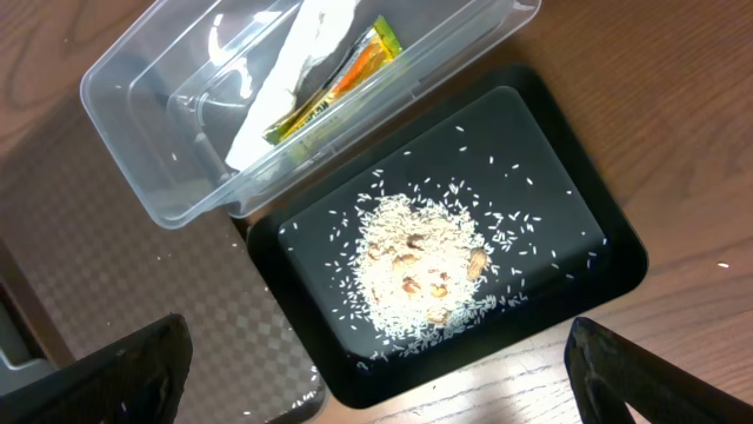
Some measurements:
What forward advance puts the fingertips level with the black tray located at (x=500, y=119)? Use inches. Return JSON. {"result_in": 9.4}
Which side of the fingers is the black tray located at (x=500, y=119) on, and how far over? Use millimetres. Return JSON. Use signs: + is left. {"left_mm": -101}
